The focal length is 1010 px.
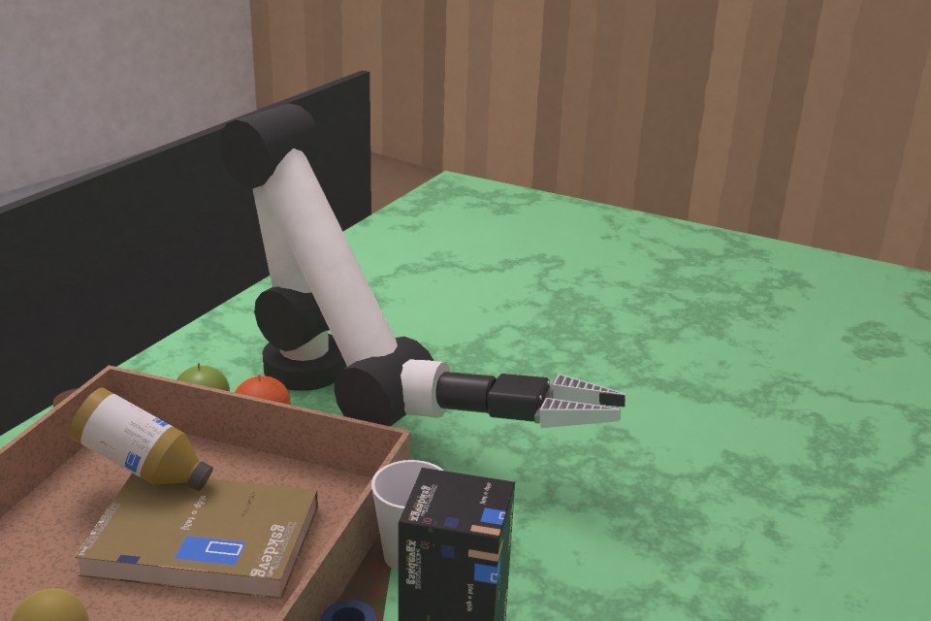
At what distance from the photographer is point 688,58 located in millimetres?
3891

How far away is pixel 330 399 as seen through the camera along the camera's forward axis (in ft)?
4.365

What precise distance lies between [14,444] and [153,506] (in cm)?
16.9

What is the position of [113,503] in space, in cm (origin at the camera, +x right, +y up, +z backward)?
(-37.8, -20.7, -108.1)

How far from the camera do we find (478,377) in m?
1.153

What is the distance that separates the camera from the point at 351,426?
45.45 inches

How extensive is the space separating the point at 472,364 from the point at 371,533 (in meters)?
0.405

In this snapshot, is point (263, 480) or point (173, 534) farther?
point (263, 480)

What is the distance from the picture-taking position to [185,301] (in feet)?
5.857

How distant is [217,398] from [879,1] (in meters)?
3.016

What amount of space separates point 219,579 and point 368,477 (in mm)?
232

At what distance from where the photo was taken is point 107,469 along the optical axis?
46.28 inches

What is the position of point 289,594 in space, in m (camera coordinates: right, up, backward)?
(-0.176, -0.283, -1.004)

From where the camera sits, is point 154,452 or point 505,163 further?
point 505,163

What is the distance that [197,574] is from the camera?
99.8 centimetres

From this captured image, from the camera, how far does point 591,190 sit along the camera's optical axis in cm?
437.0
